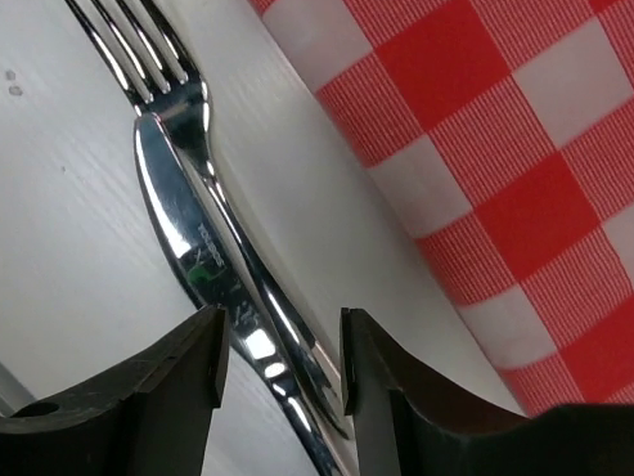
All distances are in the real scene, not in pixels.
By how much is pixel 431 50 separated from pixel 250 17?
5.9 centimetres

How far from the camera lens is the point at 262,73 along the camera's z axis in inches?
6.67

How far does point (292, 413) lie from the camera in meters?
0.198

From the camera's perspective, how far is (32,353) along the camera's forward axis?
7.67 inches

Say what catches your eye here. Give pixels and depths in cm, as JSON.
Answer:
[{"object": "knife", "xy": [188, 233], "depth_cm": 18.1}, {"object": "fork", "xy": [183, 108], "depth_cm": 17.1}]

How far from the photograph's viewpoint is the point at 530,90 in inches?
6.28

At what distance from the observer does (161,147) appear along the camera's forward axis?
174 millimetres

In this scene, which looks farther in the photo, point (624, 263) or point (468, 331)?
point (468, 331)

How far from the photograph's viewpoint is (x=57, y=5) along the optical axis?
0.165 m

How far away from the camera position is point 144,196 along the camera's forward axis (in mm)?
179

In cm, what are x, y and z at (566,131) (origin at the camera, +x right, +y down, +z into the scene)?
(7.9, -3.3, 16.2)

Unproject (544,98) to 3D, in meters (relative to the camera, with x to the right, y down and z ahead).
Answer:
(0.071, -0.043, 0.160)

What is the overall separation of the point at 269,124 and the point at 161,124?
0.121 feet

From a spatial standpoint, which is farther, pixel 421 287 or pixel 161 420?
pixel 421 287

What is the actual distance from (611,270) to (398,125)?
87mm

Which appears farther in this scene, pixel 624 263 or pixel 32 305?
pixel 32 305

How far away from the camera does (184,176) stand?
0.177m

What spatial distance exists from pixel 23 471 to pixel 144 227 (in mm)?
142
